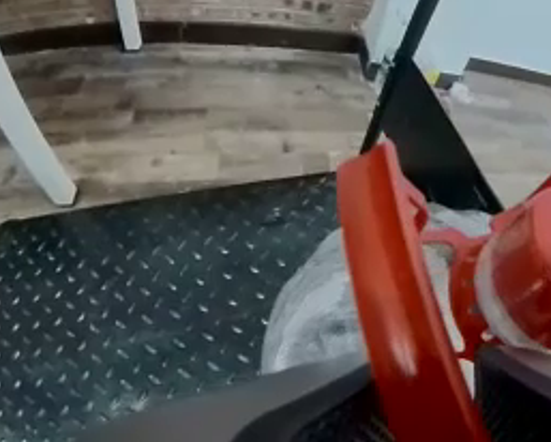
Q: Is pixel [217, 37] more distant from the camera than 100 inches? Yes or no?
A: No
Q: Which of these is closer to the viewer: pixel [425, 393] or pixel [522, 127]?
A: Pixel [425, 393]
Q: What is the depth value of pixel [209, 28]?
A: About 47.4 inches
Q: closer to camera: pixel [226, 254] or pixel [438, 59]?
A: Pixel [226, 254]
